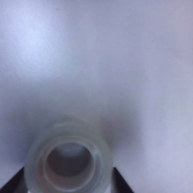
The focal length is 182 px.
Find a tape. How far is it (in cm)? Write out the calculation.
Location: (68, 161)
Endpoints: (27, 155), (111, 155)
Span in the image = 111 − 27 = 84 px
True span ≈ 5.1 cm
Distance = focal length × true span ÷ span in the image = 182 × 5.1 ÷ 84 = 11.0 cm
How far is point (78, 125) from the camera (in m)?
0.113
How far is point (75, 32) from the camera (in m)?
0.108
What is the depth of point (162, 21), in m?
0.114
